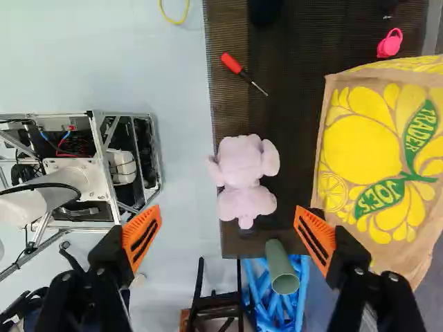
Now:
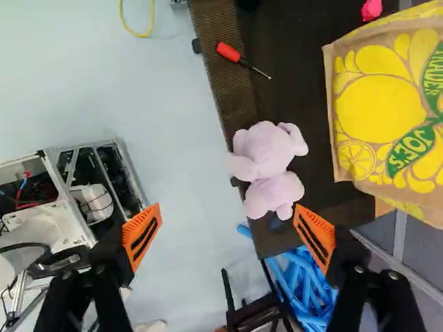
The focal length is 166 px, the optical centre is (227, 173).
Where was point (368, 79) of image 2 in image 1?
[356, 119]
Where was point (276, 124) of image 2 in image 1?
[261, 139]
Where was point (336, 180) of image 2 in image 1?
[311, 206]
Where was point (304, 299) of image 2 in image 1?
[270, 308]
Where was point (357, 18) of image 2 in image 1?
[373, 52]
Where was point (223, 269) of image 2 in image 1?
[201, 257]
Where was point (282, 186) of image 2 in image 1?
[248, 198]
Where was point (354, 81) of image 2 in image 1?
[343, 117]
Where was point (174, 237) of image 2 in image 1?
[163, 216]
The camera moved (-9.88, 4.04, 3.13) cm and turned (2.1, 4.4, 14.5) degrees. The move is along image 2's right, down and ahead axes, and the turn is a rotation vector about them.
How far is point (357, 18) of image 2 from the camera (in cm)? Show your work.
In image 1: (373, 52)
Lens distortion: too large to triangulate
Estimated depth ≈ 44.6 cm
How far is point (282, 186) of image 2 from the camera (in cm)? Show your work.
In image 1: (248, 198)
Lens distortion: small
With the camera's turn undone = (248, 198) rotated by (-2.1, -4.4, -14.5) degrees = (242, 200)
Disparity in x = 242 - 282 = -40 px
Pixels from centre = 242 - 227 = 15 px
Depth = (focal length × move right - pixels from centre × move ahead) / disparity = (166 × (-9.88) - 15 × 3.13) / (-40) = (-1640.08 - 46.95) / (-40) = -1687.03 / (-40) = 42.2 cm
